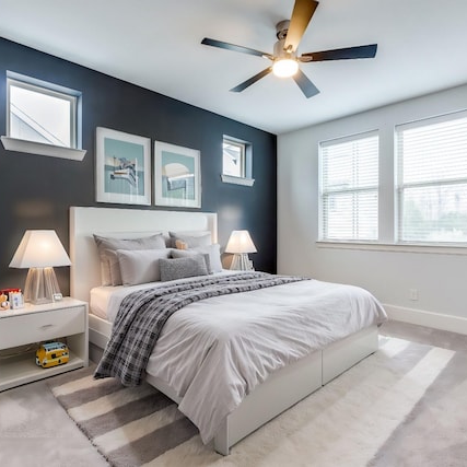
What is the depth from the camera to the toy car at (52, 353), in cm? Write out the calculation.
Edges: (35, 355), (69, 355)
Physical size across the line of sight ≈ 25.6 cm
Apparent size = 69 - 35 = 34 px
Focal length ≈ 330 px
Depth = focal length × physical size / apparent size = 330 × 25.6 / 34 = 248.5 cm
